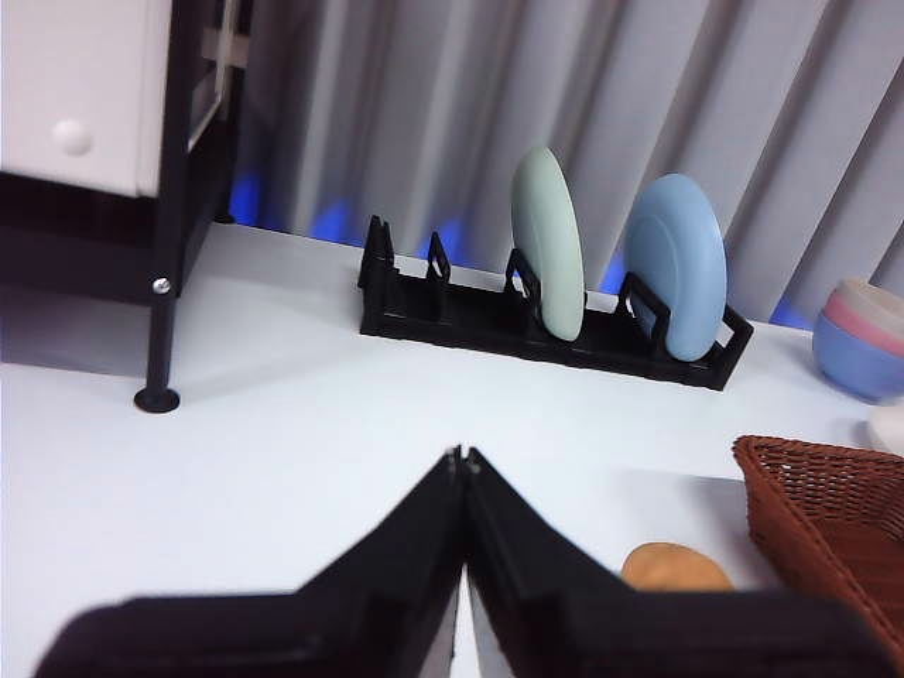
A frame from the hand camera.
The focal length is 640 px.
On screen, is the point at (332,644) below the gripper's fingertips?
Yes.
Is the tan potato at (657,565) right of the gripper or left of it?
That's right.
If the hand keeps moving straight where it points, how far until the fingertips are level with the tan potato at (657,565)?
The tan potato at (657,565): 17.4 cm.
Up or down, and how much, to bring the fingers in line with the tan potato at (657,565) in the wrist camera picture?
Approximately 16.9 cm down.
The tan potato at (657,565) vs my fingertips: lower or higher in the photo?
The tan potato at (657,565) is lower in the photo.
